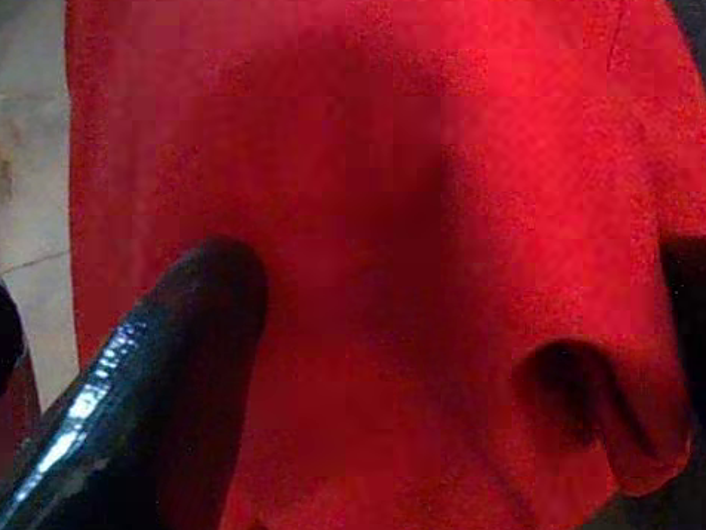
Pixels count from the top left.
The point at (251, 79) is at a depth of 3.7 in.
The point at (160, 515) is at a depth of 2.5 in.
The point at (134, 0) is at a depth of 4.9 in.
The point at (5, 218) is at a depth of 31.9 in.
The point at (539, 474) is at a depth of 3.6 in.
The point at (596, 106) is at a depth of 2.9 in.
